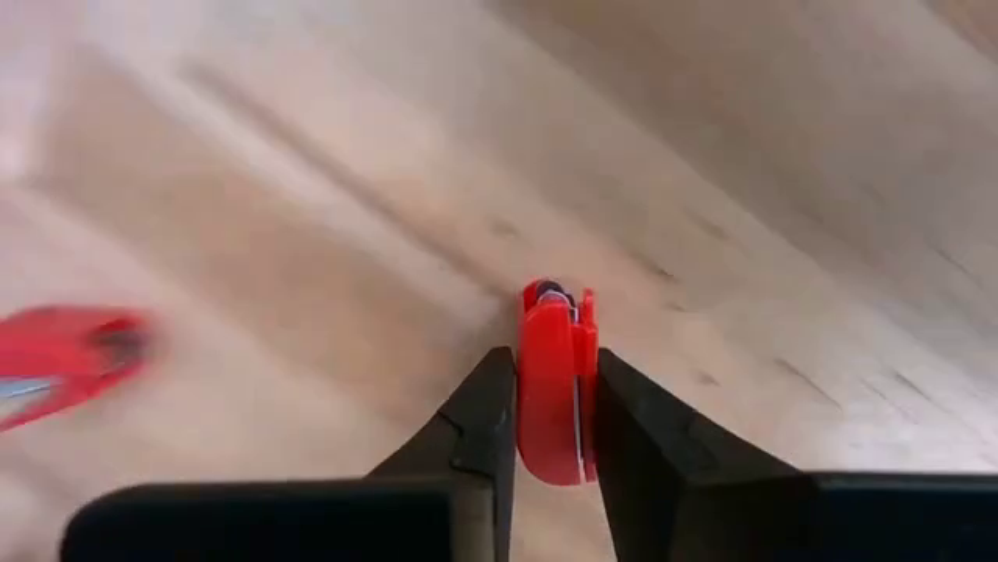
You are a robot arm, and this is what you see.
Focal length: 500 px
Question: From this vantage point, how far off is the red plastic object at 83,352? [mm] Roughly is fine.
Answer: approx. 111 millimetres

